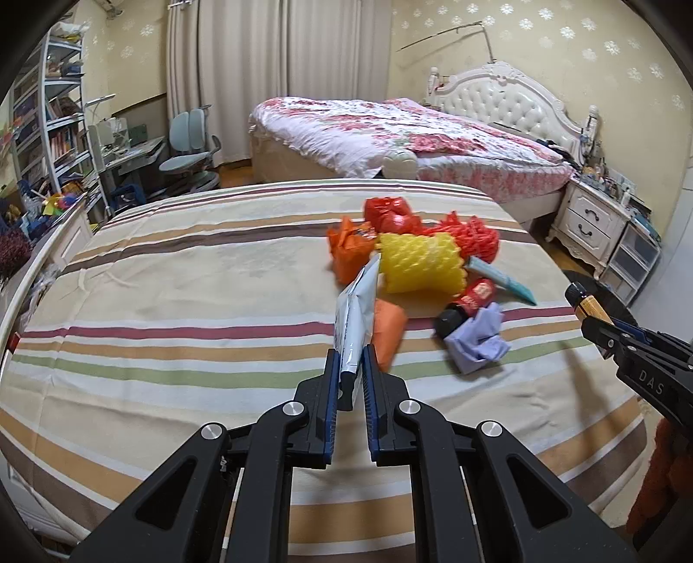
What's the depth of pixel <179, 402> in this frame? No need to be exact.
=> about 140 mm
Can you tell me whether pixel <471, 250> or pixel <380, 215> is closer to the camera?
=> pixel <471, 250>
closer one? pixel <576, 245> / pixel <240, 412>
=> pixel <240, 412>
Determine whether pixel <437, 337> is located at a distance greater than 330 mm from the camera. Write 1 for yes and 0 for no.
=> 0
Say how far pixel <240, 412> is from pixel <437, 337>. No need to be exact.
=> about 148 mm
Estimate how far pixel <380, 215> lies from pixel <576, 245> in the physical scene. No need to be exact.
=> about 1948 mm
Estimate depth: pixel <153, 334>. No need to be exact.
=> about 178 mm
